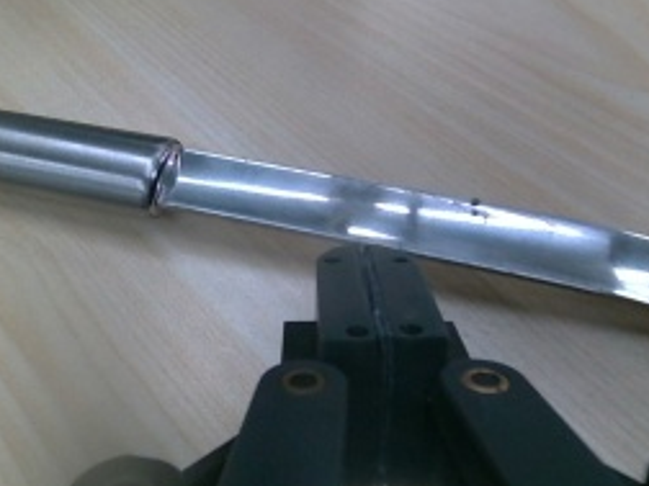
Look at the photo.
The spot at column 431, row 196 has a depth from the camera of 117 millimetres.
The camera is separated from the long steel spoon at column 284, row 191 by 119 millimetres.
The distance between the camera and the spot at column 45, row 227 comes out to 146 millimetres.
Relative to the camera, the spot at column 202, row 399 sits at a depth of 125 millimetres.
